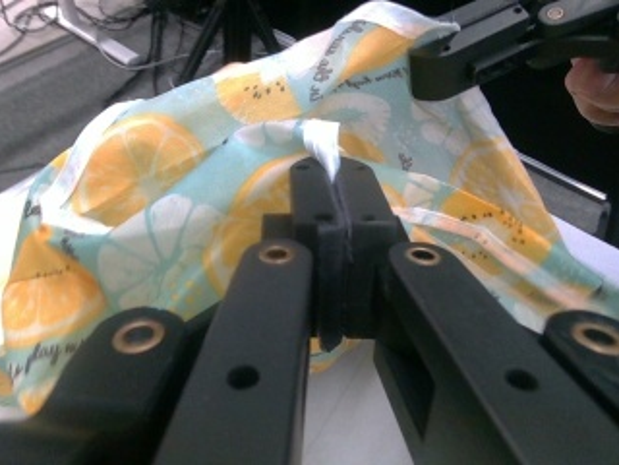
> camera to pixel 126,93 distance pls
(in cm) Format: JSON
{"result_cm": 149}
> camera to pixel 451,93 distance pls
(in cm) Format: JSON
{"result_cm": 16}
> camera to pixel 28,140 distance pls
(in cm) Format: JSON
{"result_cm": 129}
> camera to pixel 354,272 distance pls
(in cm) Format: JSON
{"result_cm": 8}
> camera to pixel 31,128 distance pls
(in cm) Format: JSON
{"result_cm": 132}
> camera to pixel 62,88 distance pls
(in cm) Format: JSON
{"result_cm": 145}
